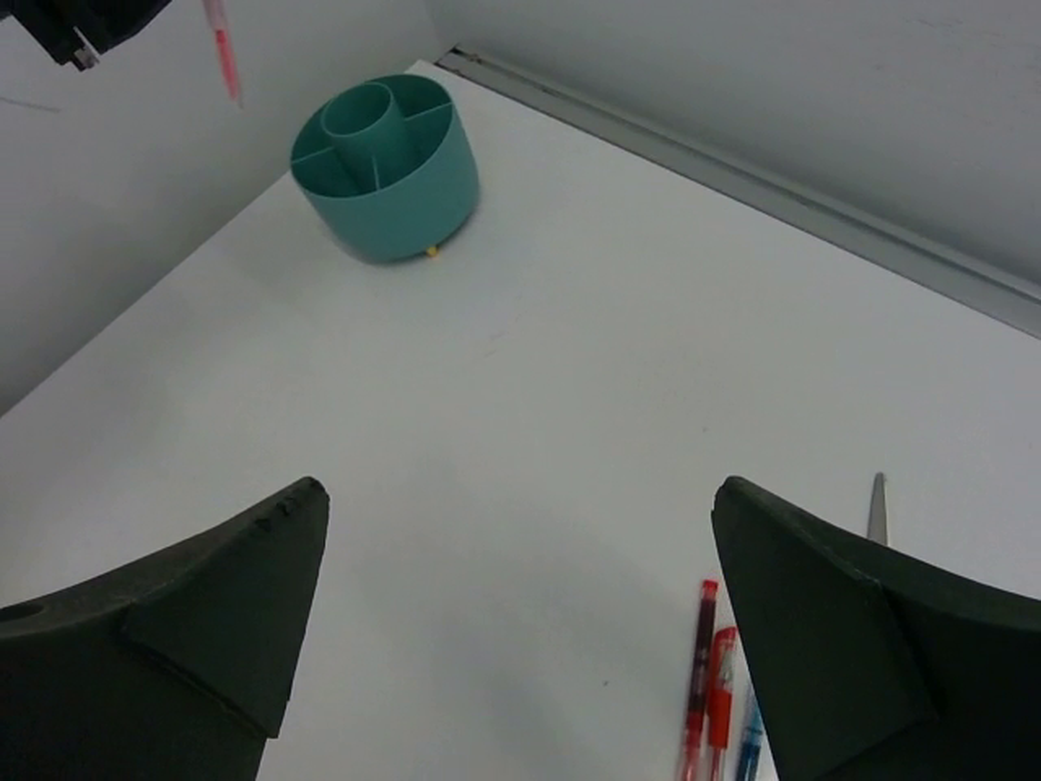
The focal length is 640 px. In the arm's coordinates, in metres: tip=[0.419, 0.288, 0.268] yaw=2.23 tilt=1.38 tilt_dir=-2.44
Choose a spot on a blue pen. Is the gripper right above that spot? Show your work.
Blue pen: pixel (749, 749)
Going straight down, the gripper lands at: (630, 665)
Offset right in the picture ≈ 0.061 m
Offset up in the picture ≈ -0.046 m
Picture right, in the arm's axes = (cos(yaw), sin(yaw)) = (cos(2.23), sin(2.23)) = (-0.612, 0.790)
Picture up, in the arm's axes = (-sin(yaw), cos(yaw)) = (-0.790, -0.612)
Move = offset right * picture right + offset up * picture up = 0.061 * (-0.612, 0.790) + (-0.046) * (-0.790, -0.612) = (-0.001, 0.076) m
New position = tip + move = (0.419, 0.288) + (-0.001, 0.076) = (0.418, 0.364) m
Length of the move = sqrt((-0.001)^2 + 0.076^2) = 0.076 m
Lined up (within 0.02 m)? 0.076 >= 0.02, so no
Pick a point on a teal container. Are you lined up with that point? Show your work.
Teal container: pixel (387, 163)
Going straight down, the gripper lands at: (630, 665)
Offset right in the picture ≈ -0.153 m
Offset up in the picture ≈ 0.375 m
Picture right, in the arm's axes = (cos(yaw), sin(yaw)) = (cos(2.23), sin(2.23)) = (-0.612, 0.790)
Picture up, in the arm's axes = (-sin(yaw), cos(yaw)) = (-0.790, -0.612)
Move = offset right * picture right + offset up * picture up = -0.153 * (-0.612, 0.790) + 0.375 * (-0.790, -0.612) = (-0.203, -0.350) m
New position = tip + move = (0.419, 0.288) + (-0.203, -0.350) = (0.216, -0.062) m
Length of the move = sqrt((-0.203)^2 + (-0.350)^2) = 0.405 m
Lined up (within 0.02 m)? 0.405 >= 0.02, so no
